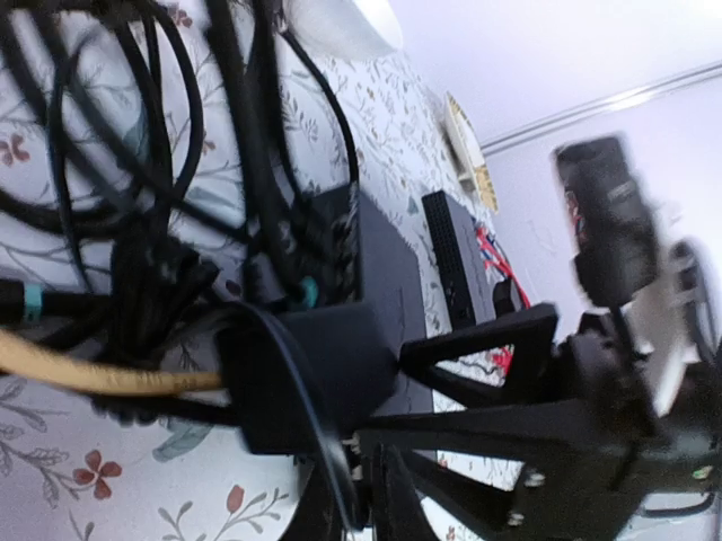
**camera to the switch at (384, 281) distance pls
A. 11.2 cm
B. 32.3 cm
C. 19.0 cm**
C. 19.0 cm

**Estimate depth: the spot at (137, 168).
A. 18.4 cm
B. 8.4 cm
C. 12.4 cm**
C. 12.4 cm

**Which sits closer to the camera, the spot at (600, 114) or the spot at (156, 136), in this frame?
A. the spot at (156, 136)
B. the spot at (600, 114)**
A. the spot at (156, 136)

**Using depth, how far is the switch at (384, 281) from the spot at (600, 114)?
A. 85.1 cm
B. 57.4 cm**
A. 85.1 cm

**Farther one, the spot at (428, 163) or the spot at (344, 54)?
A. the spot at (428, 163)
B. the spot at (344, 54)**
A. the spot at (428, 163)

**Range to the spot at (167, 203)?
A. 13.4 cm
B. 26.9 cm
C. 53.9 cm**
A. 13.4 cm

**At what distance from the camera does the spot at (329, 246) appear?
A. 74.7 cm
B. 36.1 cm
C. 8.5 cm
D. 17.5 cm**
D. 17.5 cm

